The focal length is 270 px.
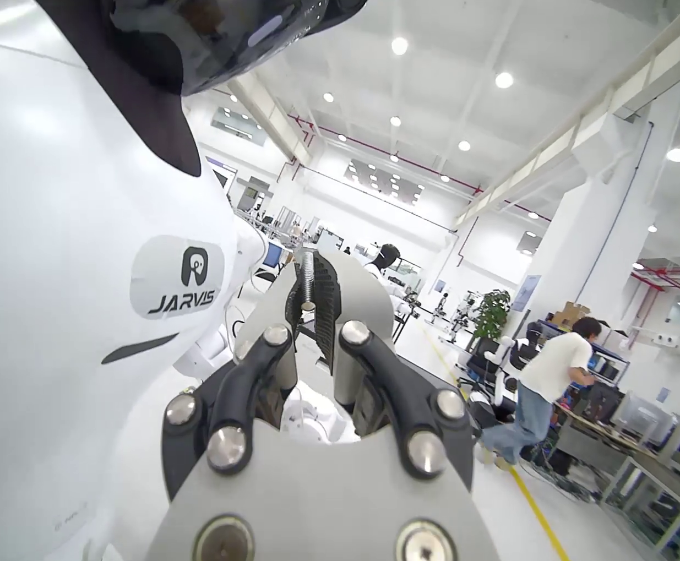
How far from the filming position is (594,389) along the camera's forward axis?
128.32 inches

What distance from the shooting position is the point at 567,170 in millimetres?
4257

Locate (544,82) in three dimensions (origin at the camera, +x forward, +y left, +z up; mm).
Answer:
(3487, -2892, 2778)

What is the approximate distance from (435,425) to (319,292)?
7.4cm

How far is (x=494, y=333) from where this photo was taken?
14.669 ft

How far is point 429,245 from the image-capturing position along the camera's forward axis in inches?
288.83

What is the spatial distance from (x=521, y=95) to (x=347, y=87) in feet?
10.643

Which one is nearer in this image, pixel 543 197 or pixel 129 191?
pixel 129 191

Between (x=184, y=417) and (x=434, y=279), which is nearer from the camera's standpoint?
(x=184, y=417)

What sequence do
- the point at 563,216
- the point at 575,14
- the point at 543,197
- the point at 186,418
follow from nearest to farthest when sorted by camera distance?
the point at 186,418, the point at 575,14, the point at 563,216, the point at 543,197

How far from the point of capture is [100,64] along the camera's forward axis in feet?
0.519

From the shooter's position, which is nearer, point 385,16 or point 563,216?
point 385,16

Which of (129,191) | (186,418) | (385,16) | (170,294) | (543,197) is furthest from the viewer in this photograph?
(543,197)

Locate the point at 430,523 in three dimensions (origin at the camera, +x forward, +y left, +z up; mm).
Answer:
(49, -17, -46)

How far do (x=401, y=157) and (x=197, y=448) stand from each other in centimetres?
780.7

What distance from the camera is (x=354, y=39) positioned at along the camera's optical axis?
162.69 inches

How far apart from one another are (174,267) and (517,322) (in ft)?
15.647

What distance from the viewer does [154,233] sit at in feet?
0.601

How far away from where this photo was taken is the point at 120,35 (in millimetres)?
167

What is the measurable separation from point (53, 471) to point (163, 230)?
0.224m

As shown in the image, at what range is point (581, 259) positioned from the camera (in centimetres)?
374.2

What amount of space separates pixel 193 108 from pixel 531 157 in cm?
825.5

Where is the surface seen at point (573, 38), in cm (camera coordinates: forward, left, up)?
(276.5, -276.4, 283.6)
